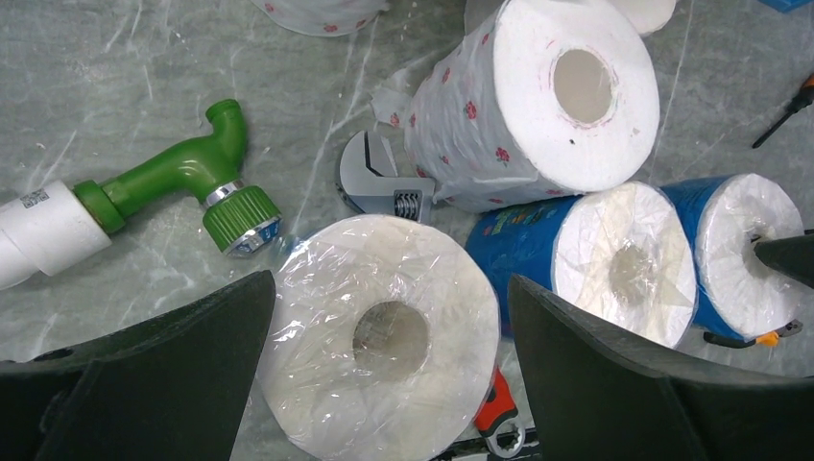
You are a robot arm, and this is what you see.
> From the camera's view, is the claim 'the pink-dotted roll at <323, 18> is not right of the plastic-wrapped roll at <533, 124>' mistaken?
no
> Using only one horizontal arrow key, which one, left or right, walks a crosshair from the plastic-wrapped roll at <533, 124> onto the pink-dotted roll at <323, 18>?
left
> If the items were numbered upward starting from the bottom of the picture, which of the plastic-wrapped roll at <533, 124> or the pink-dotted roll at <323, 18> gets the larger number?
the pink-dotted roll
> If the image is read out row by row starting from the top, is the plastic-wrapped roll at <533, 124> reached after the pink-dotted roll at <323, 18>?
yes
